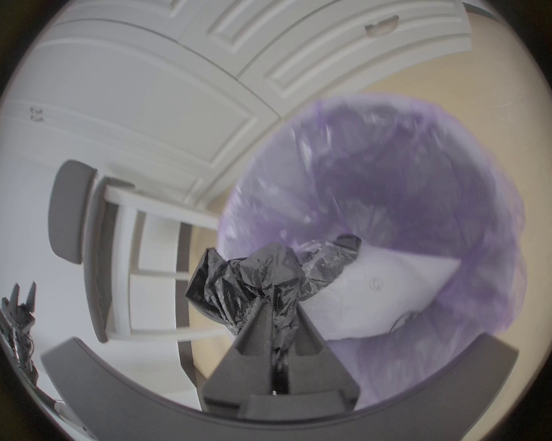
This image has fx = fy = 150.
Would point (160,281) be more than 0.3 meters from the camera in this shot? yes
What's the 3D distance point (198,246) to point (186,212)? Going straight from point (198,246) to point (186,212) covers 0.692 meters.
Which is the far one, point (185,125) or point (157,316)? Looking at point (185,125) and point (157,316), the one further back is point (157,316).
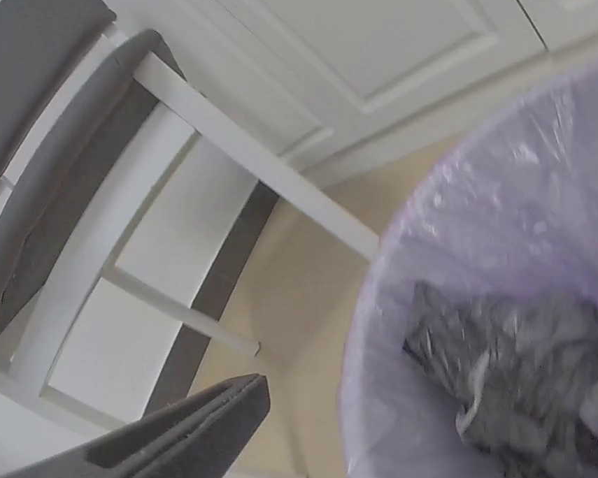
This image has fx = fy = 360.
Would point (587,15) be more than 0.15 meters from the camera in this shot? yes
What's the 3D distance point (468,265) to point (296,151)? Going straight from point (468,265) to point (296,151) covers 0.753 meters.
Which is the far one, point (140,46) or point (237,84)? Looking at point (140,46) and point (237,84), the one further back is point (237,84).
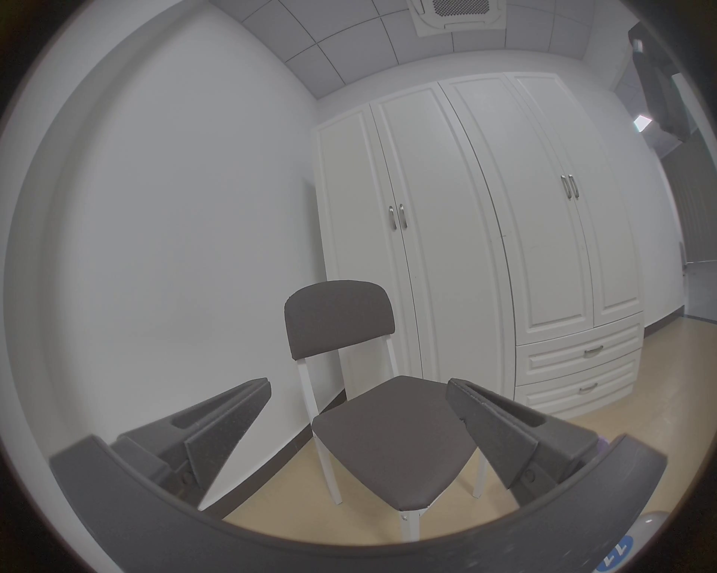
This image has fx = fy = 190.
Would point (475,312) be more than 0.33 meters from the camera in this shot? yes
What's the 3D distance point (475,312) to point (252,351)? Going straight from point (475,312) to point (252,351) covers 0.922 meters.
Which is the far one, point (356,400) or point (252,351)? Looking at point (356,400) and point (252,351), the one further back is point (252,351).
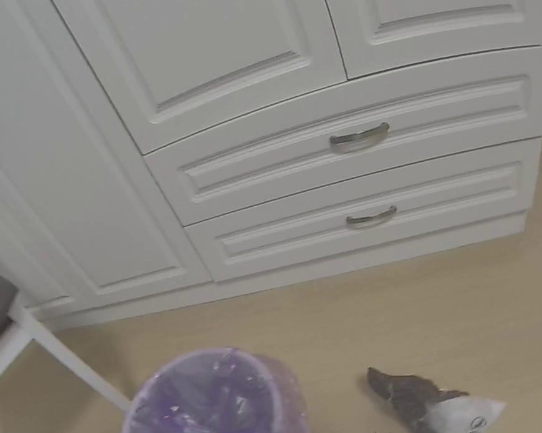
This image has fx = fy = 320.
Would point (299,378) be more than 1 meter from the camera in this shot? no
What's the 3D distance point (399,370) to point (213,60)? Going straight from point (399,370) to point (213,60) covers 0.642 meters.
